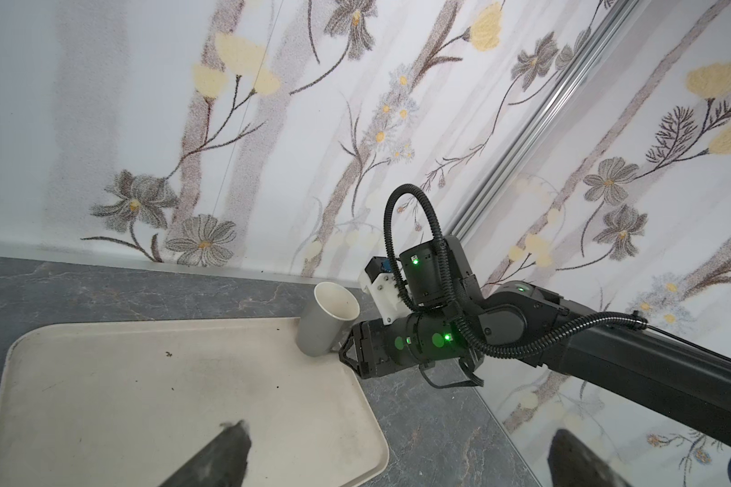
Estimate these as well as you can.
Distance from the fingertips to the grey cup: 0.40 meters.
